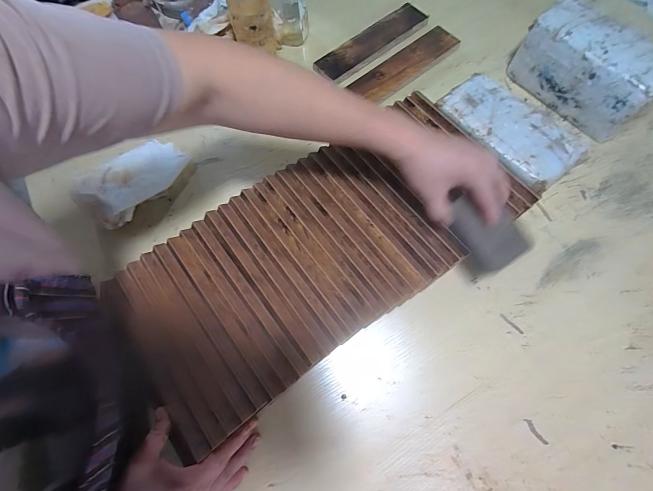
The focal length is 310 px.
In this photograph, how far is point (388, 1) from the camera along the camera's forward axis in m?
0.618

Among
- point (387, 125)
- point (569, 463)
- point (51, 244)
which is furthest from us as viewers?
point (569, 463)

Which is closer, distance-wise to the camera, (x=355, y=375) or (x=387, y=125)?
(x=387, y=125)

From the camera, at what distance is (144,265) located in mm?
404

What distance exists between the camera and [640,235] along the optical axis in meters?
0.461

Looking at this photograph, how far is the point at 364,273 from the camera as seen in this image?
39.4 centimetres

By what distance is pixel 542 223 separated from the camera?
466 millimetres

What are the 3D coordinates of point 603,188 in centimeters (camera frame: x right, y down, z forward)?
(44.0, -9.0, 48.6)

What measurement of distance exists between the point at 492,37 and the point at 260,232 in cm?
58.3

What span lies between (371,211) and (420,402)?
25.4cm

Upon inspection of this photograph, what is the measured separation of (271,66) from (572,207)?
487 mm

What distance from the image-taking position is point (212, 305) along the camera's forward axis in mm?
389

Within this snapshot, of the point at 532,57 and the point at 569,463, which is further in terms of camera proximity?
the point at 532,57

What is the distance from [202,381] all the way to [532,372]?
41.7 cm

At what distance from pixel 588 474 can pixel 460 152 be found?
40.5 cm

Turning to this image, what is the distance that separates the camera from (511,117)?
1.512 ft

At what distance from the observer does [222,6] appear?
0.632 metres

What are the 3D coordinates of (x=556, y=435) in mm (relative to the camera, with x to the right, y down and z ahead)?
(282, 232, 375)

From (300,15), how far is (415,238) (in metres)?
0.472

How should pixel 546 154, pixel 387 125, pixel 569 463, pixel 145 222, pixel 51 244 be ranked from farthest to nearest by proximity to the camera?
pixel 145 222
pixel 546 154
pixel 569 463
pixel 387 125
pixel 51 244

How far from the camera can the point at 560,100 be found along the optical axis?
51.4cm

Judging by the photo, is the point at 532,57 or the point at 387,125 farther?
the point at 532,57

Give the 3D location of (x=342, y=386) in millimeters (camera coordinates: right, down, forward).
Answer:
(20, 183, 398)
